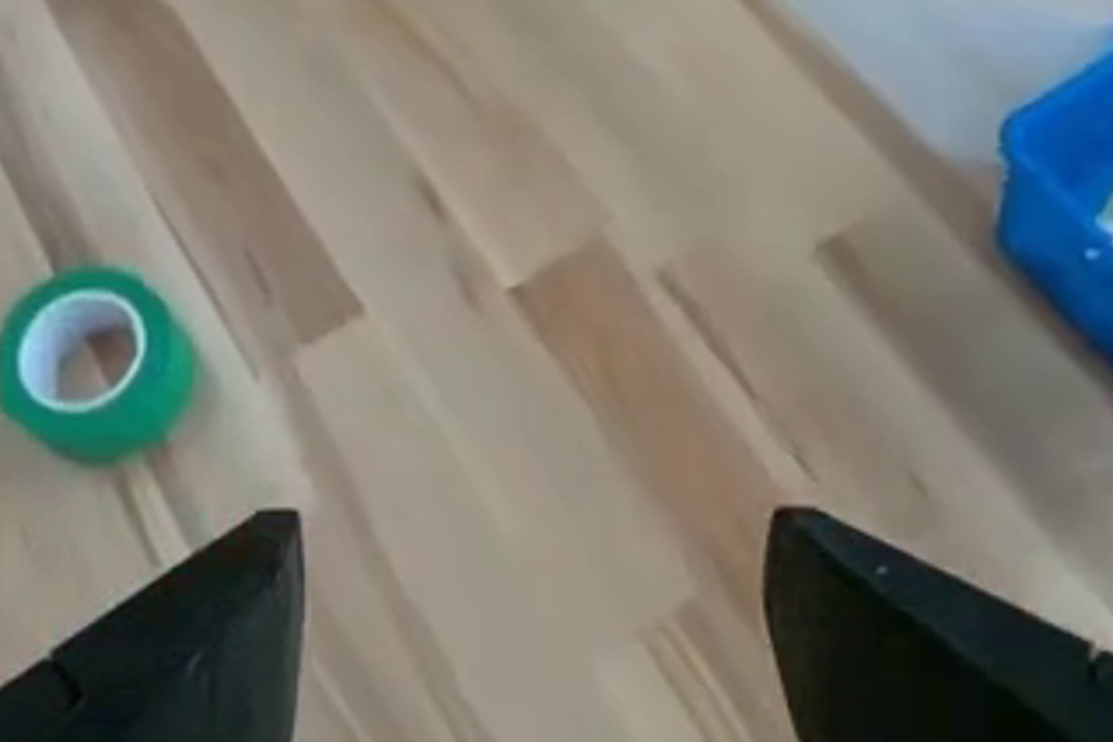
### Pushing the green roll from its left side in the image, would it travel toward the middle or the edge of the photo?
the middle

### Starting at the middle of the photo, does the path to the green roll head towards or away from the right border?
away from

